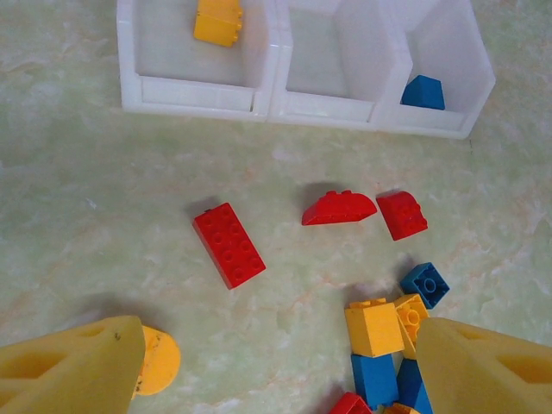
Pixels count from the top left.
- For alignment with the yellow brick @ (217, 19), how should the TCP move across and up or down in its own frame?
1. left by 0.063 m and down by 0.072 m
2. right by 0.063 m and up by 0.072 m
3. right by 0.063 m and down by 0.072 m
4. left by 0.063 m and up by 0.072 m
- 4.
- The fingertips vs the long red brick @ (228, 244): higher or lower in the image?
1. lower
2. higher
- 1.
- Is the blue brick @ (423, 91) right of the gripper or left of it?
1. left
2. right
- 2.
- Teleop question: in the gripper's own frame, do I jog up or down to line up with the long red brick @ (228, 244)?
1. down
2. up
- 1.
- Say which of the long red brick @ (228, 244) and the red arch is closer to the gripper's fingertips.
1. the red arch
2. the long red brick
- 2.
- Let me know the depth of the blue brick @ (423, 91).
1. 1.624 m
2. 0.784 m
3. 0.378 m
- 3.
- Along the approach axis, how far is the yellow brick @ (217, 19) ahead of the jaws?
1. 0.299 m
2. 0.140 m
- 1.
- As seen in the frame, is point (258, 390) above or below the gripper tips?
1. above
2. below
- 2.
